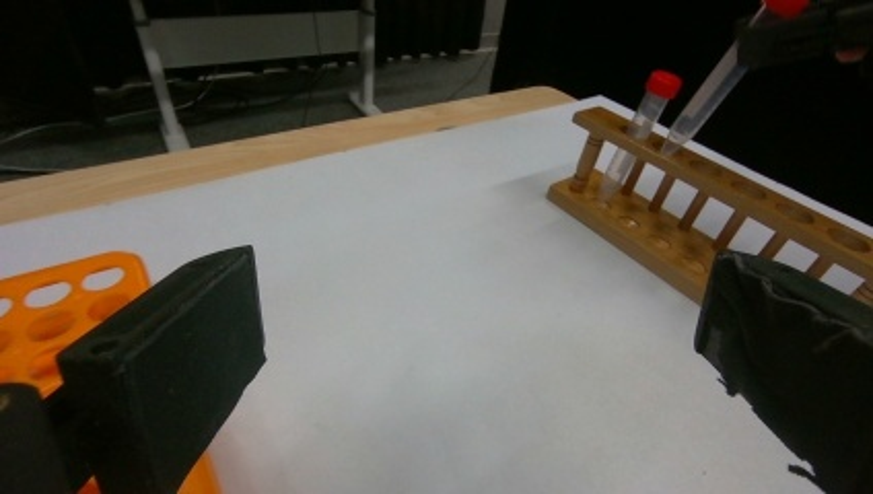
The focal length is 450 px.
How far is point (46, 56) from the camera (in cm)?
125.8
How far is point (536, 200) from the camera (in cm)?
41.1
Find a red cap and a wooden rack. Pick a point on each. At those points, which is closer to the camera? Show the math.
Red cap: at (666, 83), depth ≈ 30.6 cm
Wooden rack: at (655, 235), depth ≈ 36.5 cm
Comparison: 30.6 < 36.5
Closer to the camera: red cap
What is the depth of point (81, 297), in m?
0.21
